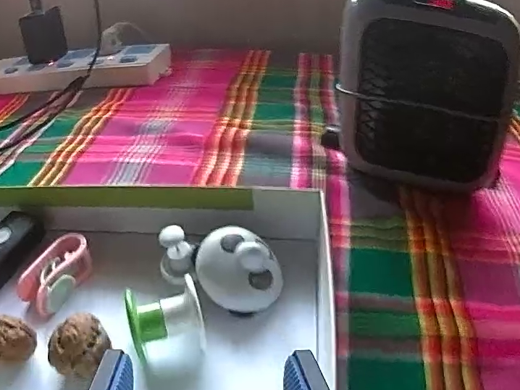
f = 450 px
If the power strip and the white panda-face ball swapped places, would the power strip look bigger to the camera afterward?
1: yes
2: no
1
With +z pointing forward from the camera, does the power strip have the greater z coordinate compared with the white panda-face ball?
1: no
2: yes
2
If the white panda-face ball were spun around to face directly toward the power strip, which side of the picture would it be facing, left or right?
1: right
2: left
2
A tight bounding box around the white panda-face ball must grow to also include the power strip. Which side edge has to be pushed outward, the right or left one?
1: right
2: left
2
